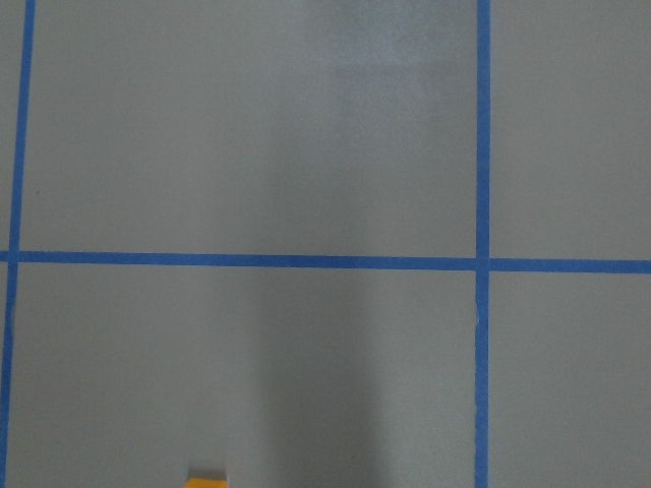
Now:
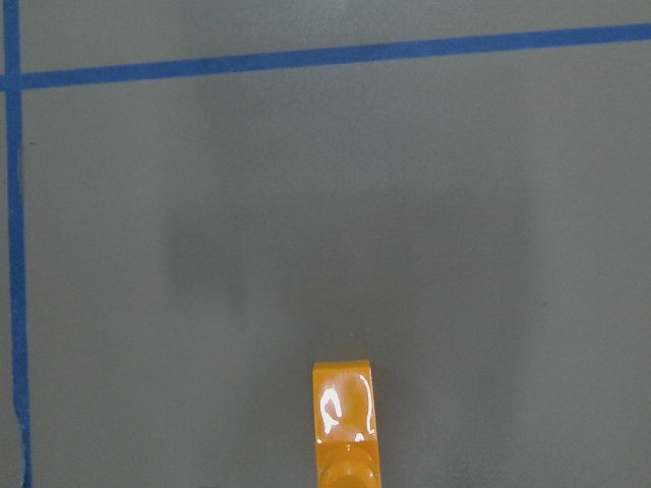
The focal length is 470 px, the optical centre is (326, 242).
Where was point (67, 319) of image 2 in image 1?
[33, 424]
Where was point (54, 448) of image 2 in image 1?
out of view
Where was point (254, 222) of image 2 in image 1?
[160, 372]
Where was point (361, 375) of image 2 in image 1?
out of view
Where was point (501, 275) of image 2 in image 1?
[326, 431]
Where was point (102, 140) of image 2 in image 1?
[66, 303]
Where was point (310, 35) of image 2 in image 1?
[209, 243]
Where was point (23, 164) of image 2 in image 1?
[15, 314]
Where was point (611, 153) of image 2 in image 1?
[414, 351]
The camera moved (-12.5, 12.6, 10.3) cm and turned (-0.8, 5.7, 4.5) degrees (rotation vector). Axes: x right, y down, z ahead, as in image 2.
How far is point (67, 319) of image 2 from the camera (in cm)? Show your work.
Match in image 1: (33, 424)
Lens distortion: small
Without the rotation = (33, 424) rotated by (0.8, -5.7, -4.5) degrees = (-18, 455)
Parallax in y = 455 − 319 = 136 px
Pixels from centre = 455 − 242 = 213 px
Depth = (focal length × move down − pixels from centre × move ahead) / parallax = (470 × 12.6 − 213 × 10.3) / 136 = (5922 − 2193.9) / 136 = 3728.1 / 136 = 27.4 cm
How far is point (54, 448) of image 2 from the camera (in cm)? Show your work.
Match in image 1: out of view, so can't triangulate
Depth ≈ 27.2 cm
